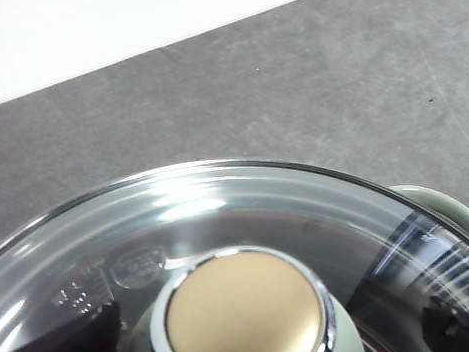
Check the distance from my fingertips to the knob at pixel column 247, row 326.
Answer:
around 2.4 cm
